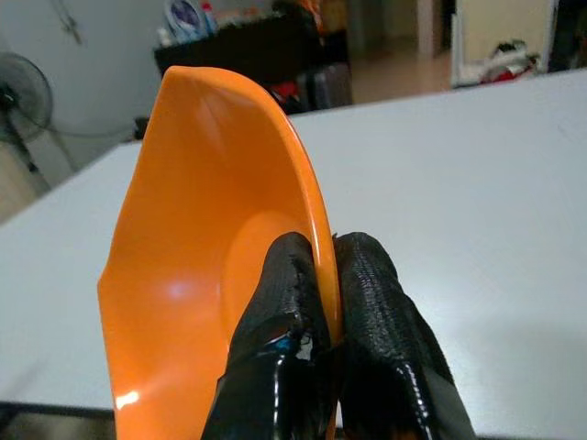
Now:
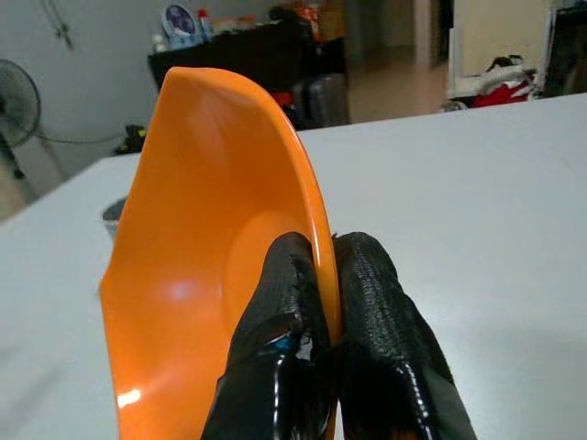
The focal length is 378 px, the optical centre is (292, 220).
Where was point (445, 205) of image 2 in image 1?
[450, 174]
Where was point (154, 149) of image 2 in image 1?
moved
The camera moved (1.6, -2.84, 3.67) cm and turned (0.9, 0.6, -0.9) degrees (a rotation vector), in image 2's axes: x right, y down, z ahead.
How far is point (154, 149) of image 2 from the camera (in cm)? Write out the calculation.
Match in image 1: it moved, so can't triangulate
Estimated depth ≈ 16.4 cm
